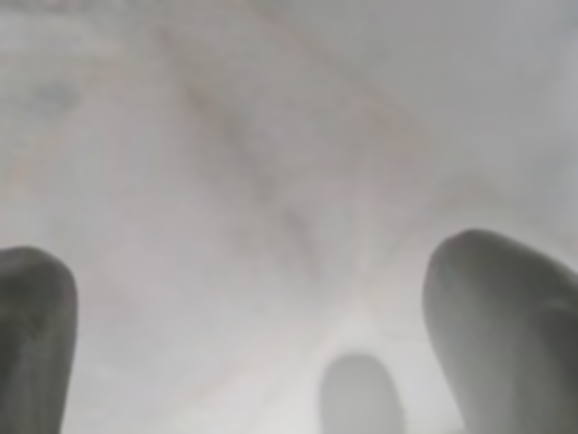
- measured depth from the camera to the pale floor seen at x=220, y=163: 667 millimeters.
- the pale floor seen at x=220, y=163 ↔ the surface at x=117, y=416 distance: 241 millimeters.
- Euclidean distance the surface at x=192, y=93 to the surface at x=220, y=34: 60 millimeters.
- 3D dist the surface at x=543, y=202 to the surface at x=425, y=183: 100 millimeters.
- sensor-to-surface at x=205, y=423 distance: 641 millimeters.
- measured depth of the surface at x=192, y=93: 673 millimeters.
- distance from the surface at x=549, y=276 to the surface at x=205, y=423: 586 millimeters.
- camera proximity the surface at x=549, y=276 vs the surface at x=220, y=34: The surface at x=549, y=276.
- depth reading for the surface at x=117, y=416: 642 millimeters.
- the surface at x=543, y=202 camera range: 666 millimeters.
